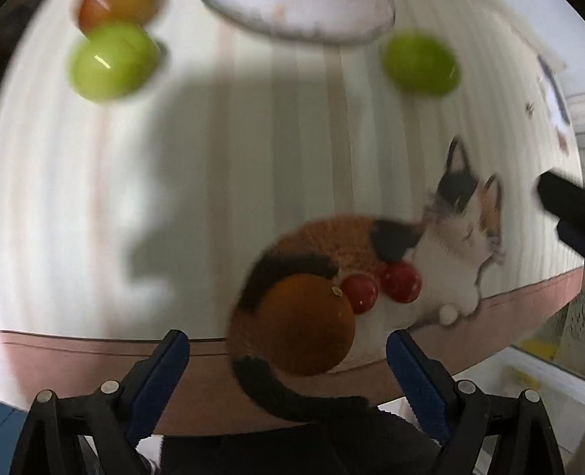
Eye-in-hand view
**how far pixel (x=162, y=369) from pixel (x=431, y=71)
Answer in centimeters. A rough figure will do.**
I get 22 cm.

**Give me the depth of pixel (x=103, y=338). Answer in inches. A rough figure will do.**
It's 5 in away.

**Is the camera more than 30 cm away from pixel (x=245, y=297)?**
no

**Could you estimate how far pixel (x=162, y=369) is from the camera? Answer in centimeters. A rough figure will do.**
It's roughly 8 cm from the lens.

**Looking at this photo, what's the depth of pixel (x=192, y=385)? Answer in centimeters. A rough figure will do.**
The camera is 15 cm from pixel (x=192, y=385).

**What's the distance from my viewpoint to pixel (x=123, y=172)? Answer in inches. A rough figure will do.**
Depth: 5 in.

